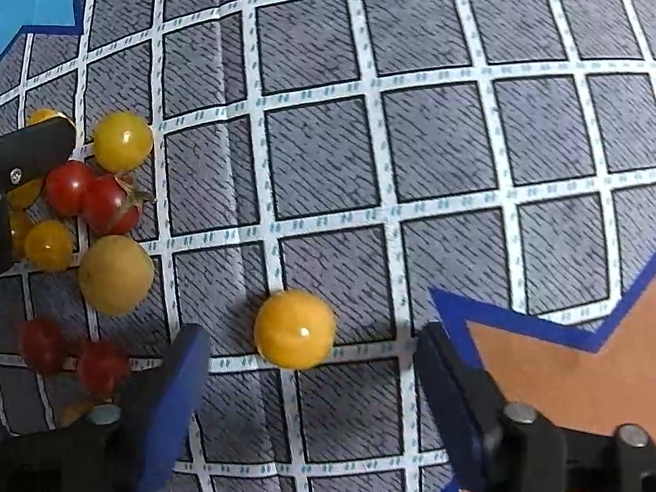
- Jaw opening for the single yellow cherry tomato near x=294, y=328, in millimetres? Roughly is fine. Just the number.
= 24
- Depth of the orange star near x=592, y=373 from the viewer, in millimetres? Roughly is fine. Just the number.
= 115
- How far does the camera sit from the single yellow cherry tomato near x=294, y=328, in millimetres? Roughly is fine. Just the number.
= 115
